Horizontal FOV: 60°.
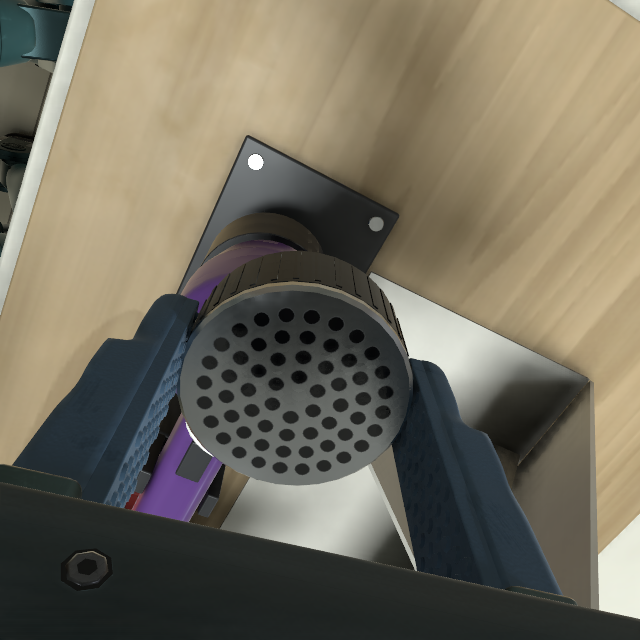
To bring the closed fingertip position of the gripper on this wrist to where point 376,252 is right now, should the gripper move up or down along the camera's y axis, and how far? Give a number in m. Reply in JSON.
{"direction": "up", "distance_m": 0.056}

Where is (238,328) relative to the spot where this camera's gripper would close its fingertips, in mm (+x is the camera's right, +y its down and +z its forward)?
(-12, -9, -25)

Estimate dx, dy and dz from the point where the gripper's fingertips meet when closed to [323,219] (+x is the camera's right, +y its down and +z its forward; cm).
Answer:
(0.9, -7.6, 20.9)

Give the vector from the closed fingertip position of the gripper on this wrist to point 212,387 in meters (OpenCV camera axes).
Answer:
(-0.020, 0.005, -0.018)

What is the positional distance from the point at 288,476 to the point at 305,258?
57 millimetres

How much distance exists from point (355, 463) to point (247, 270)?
0.06 meters

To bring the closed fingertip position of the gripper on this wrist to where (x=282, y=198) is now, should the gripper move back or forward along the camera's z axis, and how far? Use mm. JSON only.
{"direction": "forward", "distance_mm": 203}

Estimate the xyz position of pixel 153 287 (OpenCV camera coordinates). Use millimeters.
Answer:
(-116, -23, 385)

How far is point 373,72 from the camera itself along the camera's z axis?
1.078 ft

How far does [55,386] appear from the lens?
1.375 feet

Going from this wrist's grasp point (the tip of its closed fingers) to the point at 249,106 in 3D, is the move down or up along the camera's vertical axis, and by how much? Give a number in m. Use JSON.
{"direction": "up", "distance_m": 0.140}

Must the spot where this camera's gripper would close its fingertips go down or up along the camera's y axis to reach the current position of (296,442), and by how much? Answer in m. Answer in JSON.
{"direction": "down", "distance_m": 0.020}

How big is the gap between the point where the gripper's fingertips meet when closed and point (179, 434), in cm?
13.1

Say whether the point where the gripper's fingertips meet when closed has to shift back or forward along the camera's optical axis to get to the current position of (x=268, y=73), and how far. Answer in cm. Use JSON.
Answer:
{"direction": "forward", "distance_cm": 17.6}

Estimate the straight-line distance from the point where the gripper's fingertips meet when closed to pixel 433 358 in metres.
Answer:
0.27

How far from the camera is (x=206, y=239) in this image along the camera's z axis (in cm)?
36.6

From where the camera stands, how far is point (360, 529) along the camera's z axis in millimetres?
483

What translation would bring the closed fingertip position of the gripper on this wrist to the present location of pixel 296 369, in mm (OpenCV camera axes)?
(1, 1, -20)

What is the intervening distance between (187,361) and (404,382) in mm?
52

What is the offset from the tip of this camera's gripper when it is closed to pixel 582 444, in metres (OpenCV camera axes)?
(0.156, 0.060, 0.165)
